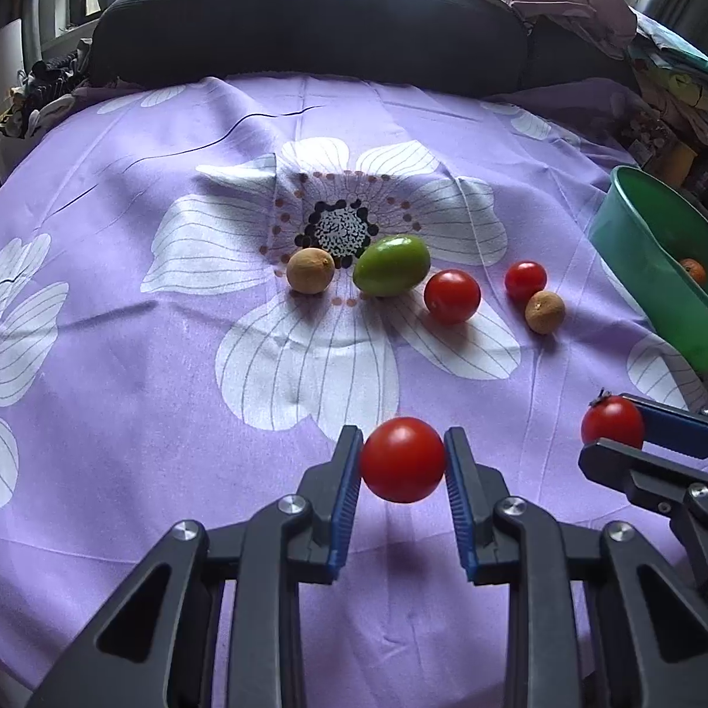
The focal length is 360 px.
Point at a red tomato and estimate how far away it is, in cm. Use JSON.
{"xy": [401, 462], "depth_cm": 10.2}
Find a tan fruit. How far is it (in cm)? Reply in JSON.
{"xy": [310, 270], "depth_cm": 18.0}
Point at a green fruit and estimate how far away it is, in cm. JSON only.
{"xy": [395, 264], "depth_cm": 18.9}
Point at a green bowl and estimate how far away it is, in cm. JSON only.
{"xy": [642, 227], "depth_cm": 19.1}
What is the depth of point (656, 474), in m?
0.096
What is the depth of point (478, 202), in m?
0.240
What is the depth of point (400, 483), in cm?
10.2
